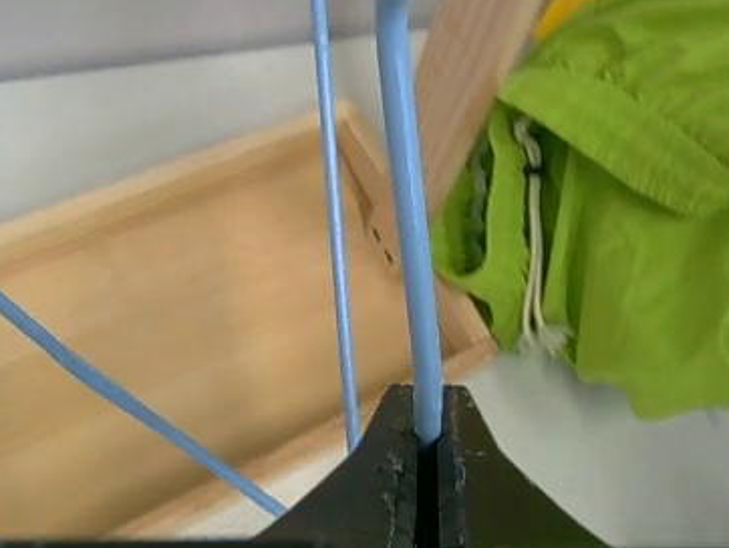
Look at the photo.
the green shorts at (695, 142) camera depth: 18.3 inches
